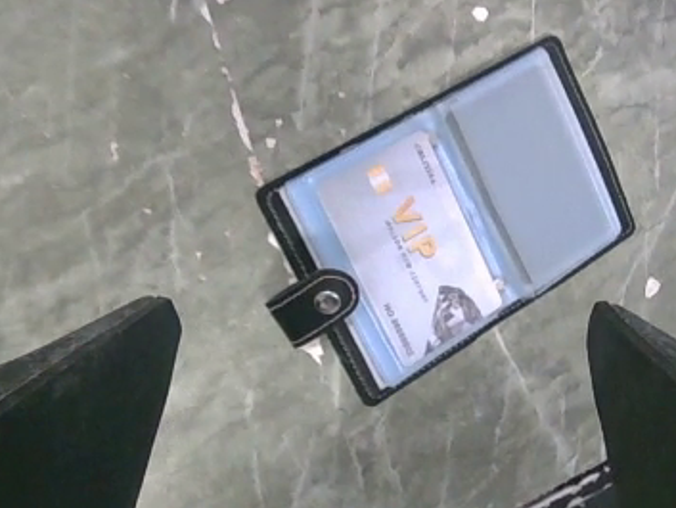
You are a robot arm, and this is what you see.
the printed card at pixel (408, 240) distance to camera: 31.4 cm
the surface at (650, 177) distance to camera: 35.9 cm
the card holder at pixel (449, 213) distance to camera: 31.8 cm
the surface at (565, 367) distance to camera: 35.2 cm
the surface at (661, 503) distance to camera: 10.4 cm
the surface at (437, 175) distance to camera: 31.6 cm
